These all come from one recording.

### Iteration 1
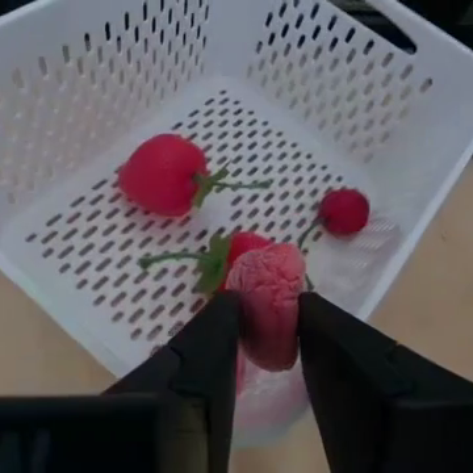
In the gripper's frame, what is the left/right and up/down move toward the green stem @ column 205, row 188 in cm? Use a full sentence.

Lining the jaws up with the green stem @ column 205, row 188 requires a translation of 2.2 cm to the left and 0.7 cm up.


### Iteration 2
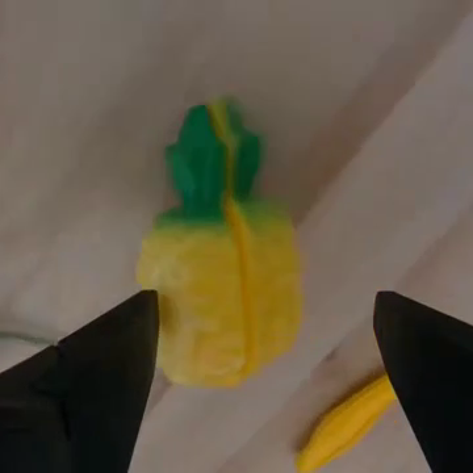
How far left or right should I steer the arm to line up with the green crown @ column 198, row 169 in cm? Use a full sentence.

The horizontal offset in the image from the tool tip to the green crown @ column 198, row 169 is 1.8 cm to the left.

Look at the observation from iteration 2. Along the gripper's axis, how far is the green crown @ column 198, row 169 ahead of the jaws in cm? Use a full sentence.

Ignoring sideways offset, the green crown @ column 198, row 169 is ahead of the fingertips along the gripper's pointing direction by 1.7 cm.

